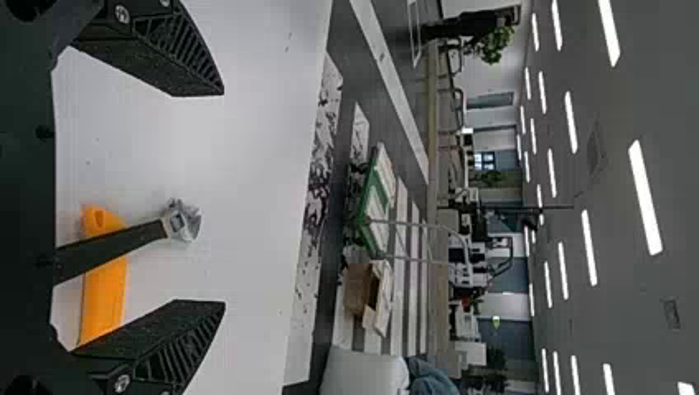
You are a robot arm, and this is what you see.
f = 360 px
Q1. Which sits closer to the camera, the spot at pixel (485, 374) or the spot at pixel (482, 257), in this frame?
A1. The spot at pixel (482, 257).

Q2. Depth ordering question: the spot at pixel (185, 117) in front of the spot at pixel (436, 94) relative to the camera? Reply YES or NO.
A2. YES.

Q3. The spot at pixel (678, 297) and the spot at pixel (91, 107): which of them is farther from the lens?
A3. The spot at pixel (678, 297).

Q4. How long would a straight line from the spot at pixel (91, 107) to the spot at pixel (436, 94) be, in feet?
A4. Around 25.8 ft.

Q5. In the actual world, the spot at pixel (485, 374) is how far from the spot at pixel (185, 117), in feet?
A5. Around 44.8 ft.

